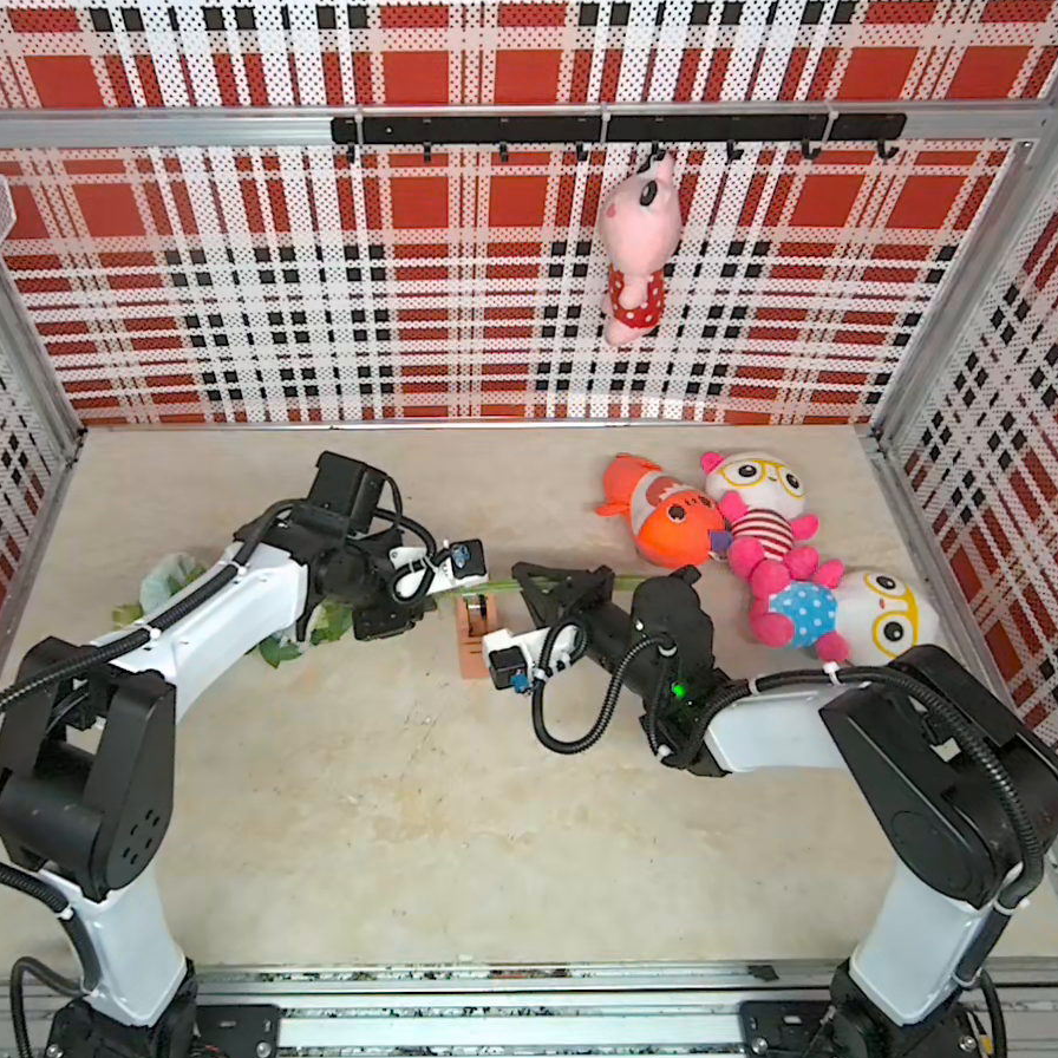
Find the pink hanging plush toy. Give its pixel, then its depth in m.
(639, 215), 0.919 m
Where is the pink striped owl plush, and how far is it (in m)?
(762, 497), 1.063 m
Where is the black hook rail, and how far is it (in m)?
(352, 130), 0.896 m
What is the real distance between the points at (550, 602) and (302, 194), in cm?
55.7
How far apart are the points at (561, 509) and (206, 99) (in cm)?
63.2
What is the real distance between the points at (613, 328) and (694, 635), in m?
0.454
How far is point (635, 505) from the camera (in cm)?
106.0
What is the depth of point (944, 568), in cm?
114.3
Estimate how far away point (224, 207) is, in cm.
101.0
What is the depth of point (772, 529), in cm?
104.3
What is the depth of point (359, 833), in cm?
87.8
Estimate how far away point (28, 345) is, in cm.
112.9
